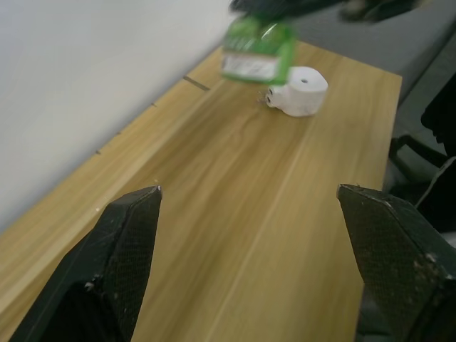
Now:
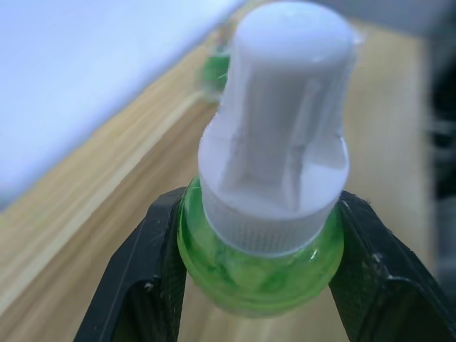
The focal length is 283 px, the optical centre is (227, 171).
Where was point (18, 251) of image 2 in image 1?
[10, 265]
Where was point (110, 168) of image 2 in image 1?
[94, 193]
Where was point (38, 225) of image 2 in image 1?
[29, 243]
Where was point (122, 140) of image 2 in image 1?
[108, 167]
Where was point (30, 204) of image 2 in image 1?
[24, 224]
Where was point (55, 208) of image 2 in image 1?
[44, 228]
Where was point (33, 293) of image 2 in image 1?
[20, 302]
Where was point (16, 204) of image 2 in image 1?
[12, 223]
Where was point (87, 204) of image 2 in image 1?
[71, 225]
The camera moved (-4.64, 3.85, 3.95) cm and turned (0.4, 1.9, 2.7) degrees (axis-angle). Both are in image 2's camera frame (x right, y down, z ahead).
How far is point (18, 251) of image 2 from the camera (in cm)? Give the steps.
In image 1: (10, 265)
Lens distortion: small
Without the rotation = (10, 265) rotated by (-0.4, -1.9, -2.7) degrees = (-1, 280)
Disparity in y = 280 − 251 = 29 px
Pixels from centre = 280 − 171 = 109 px
Depth = (focal length × move down − pixels from centre × move ahead) / disparity = (283 × 3.85 − 109 × 3.95) / 29 = (1089.55 − 430.55) / 29 = 659 / 29 = 22.7 cm
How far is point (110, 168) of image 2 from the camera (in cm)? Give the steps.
In image 1: (94, 193)
Lens distortion: small
Without the rotation = (94, 193) rotated by (-0.4, -1.9, -2.7) degrees = (84, 202)
Disparity in y = 202 − 168 = 34 px
Pixels from centre = 202 − 171 = 31 px
Depth = (focal length × move down − pixels from centre × move ahead) / disparity = (283 × 3.85 − 31 × 3.95) / 34 = (1089.55 − 122.45) / 34 = 967.1 / 34 = 28.4 cm
